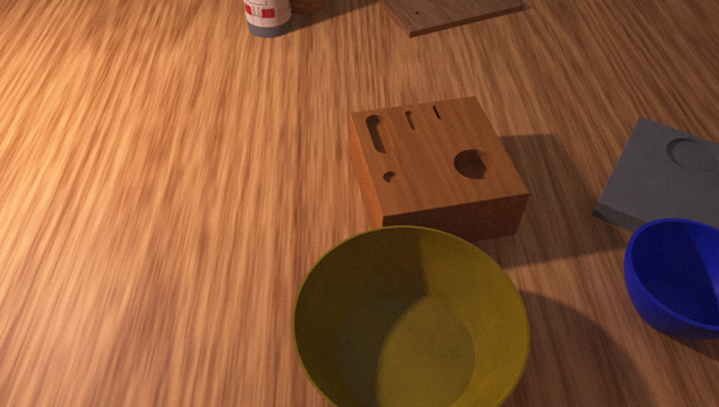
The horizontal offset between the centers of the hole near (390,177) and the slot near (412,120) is 77 mm.
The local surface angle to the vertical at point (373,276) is 37°.
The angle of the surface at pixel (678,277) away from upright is 34°.
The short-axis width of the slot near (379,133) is 18 mm.
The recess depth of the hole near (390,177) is 4 mm.
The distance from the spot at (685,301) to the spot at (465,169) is 206 mm.
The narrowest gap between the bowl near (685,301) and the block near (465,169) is 82 mm.
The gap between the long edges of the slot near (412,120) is 8 mm.
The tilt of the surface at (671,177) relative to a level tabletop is 0°.
